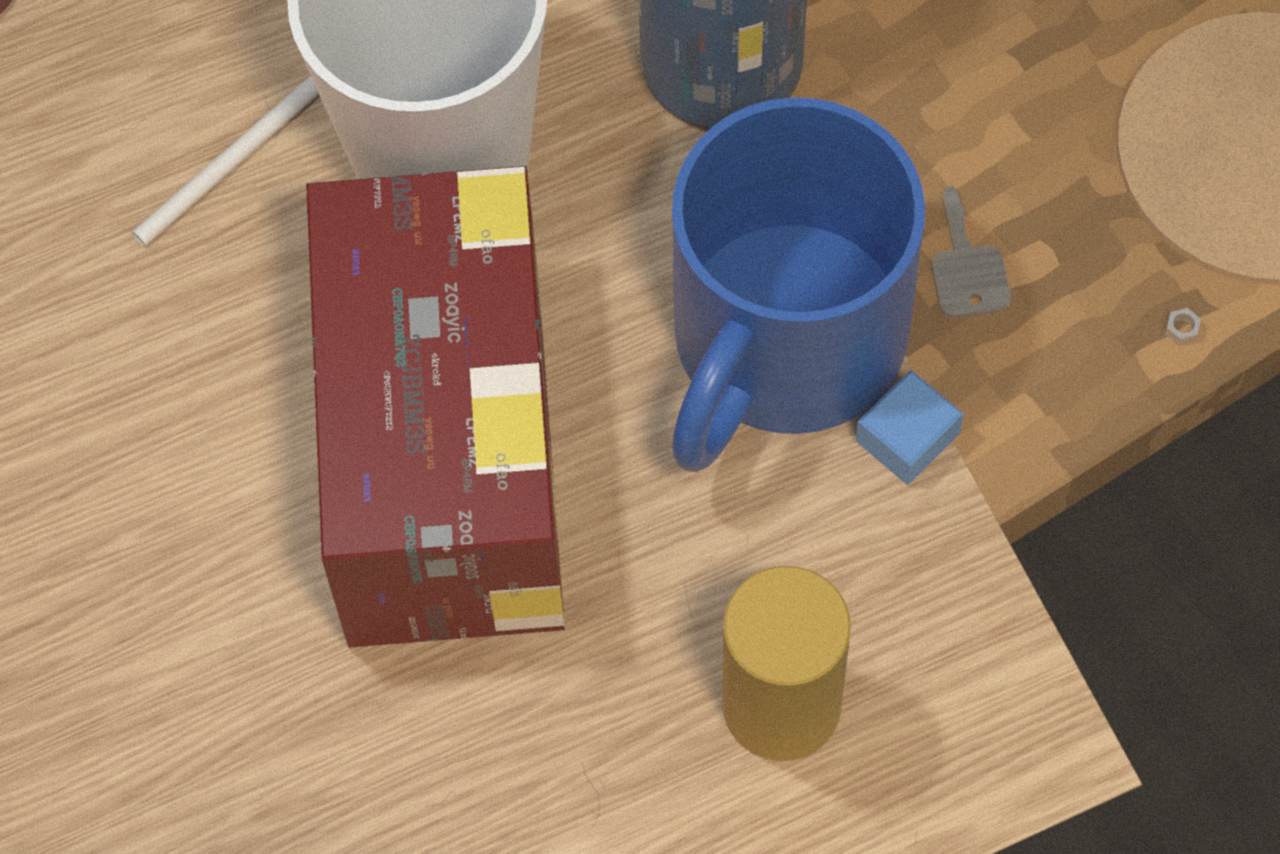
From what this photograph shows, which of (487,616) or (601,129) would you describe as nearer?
(487,616)

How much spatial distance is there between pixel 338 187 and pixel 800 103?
0.456ft

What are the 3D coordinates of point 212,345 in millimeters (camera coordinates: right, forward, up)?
(-135, 998, 26)

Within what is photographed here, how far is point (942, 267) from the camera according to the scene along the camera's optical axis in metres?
1.002

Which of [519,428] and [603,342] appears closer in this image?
[519,428]

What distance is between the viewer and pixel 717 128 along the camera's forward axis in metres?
0.935

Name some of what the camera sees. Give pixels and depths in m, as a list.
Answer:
- nut [1185,317]: 0.994 m
- mug [793,247]: 1.003 m

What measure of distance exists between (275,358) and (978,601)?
0.232 m

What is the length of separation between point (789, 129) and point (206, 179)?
19.5 centimetres

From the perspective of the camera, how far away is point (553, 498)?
3.075 feet

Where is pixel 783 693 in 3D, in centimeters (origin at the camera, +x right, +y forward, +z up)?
(4.0, 88.2, -7.4)

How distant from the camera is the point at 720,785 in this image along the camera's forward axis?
0.936m

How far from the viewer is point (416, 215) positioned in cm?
93.1

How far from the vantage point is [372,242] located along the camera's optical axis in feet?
3.045

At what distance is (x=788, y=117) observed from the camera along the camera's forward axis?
943 mm

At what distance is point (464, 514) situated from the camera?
89.2 cm

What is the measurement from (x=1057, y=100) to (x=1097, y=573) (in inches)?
26.95
